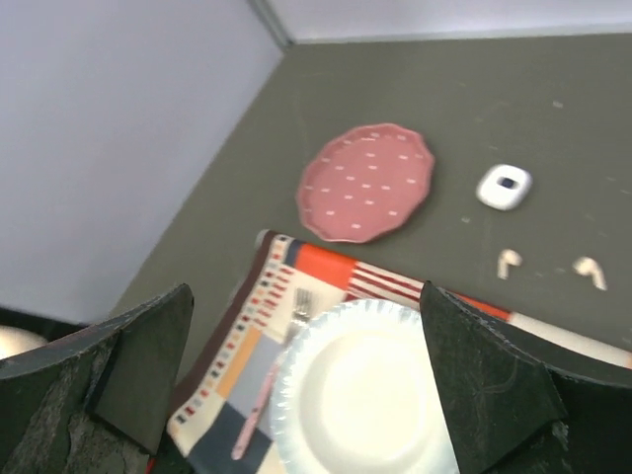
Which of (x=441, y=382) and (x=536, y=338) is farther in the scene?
(x=441, y=382)

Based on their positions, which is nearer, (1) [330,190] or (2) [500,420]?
(2) [500,420]

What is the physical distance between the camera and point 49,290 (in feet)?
2.17

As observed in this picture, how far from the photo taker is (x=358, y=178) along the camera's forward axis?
55.8 centimetres

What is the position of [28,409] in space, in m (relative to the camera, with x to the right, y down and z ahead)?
(-0.048, 0.028, 0.064)

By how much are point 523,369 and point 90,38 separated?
744 mm

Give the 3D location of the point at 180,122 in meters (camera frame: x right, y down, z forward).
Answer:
(-0.263, -0.228, 0.749)

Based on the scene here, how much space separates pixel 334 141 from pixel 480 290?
311 mm

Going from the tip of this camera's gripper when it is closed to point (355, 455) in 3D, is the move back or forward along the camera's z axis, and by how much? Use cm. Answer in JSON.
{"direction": "forward", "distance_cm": 23.3}

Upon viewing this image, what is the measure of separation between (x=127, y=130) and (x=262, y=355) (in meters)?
0.47

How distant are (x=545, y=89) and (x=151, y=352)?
558mm

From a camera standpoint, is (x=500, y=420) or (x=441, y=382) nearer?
(x=500, y=420)

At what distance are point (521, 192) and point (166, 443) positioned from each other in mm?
539

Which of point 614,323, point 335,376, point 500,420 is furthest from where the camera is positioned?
point 335,376

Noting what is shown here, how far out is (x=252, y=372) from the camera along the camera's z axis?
50.1cm

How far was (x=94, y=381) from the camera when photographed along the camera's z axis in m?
0.08

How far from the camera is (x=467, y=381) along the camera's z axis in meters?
0.11

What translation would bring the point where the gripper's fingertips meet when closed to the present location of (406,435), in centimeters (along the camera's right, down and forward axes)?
(9.1, 16.8, 22.0)

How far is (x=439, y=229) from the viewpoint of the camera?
1.544 feet

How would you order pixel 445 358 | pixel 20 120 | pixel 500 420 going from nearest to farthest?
1. pixel 500 420
2. pixel 445 358
3. pixel 20 120

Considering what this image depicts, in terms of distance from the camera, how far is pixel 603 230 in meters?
0.38

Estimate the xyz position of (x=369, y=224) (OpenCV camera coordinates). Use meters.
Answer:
(0.071, -0.021, 0.510)

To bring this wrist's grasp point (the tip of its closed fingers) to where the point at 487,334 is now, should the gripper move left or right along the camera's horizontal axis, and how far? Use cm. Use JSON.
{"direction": "right", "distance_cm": 4.6}

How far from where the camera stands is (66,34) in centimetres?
58.0

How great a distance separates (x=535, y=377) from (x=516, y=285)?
366mm

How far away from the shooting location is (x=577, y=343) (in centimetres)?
33.7

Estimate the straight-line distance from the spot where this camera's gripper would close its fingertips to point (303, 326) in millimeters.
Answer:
355
